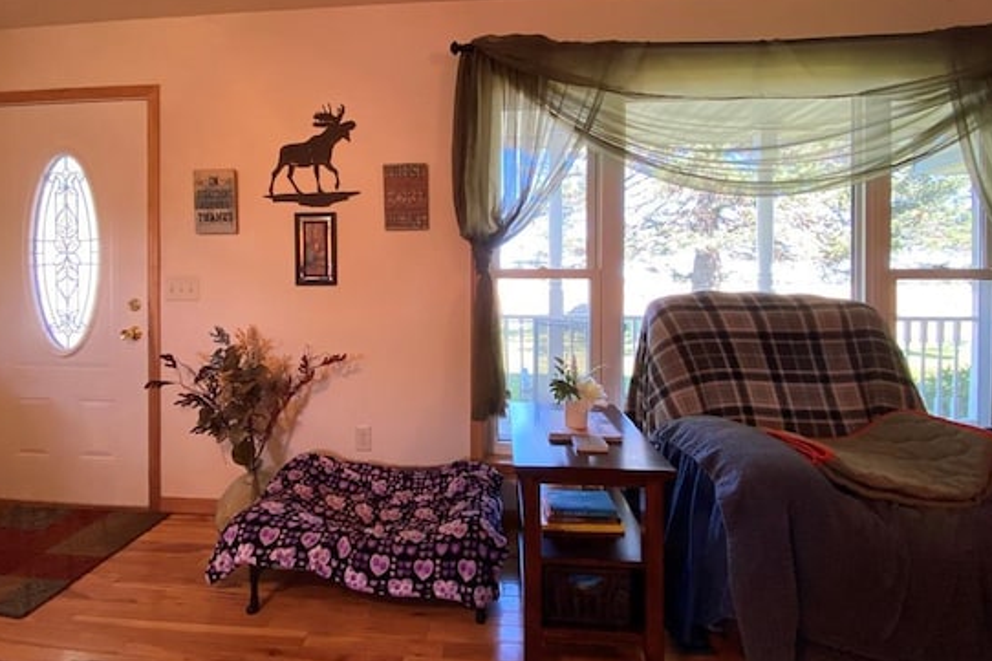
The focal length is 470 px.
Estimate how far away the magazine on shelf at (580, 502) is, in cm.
143.1
